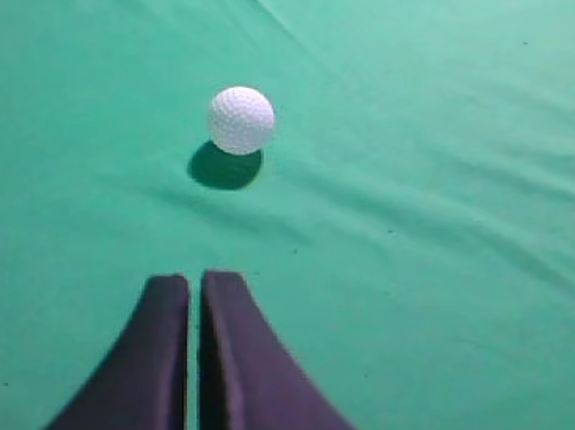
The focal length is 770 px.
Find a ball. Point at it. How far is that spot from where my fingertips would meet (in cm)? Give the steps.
Where the fingertips would meet: pixel (198, 332), depth ≈ 12.0 cm
Ball: pixel (241, 115), depth ≈ 43.9 cm
Forward = object depth − fingertip depth = 43.9 − 12.0 = 31.9 cm
Right of the fingertips ≈ 3.0 cm
Down from the fingertips ≈ -4.0 cm
Straight-line distance = √(forward² + right² + down²) = √(31.9² + 3.0² + (-4.0)²) = 32.3 cm
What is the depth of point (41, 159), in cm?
46.6
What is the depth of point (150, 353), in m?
0.091
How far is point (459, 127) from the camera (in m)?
0.478
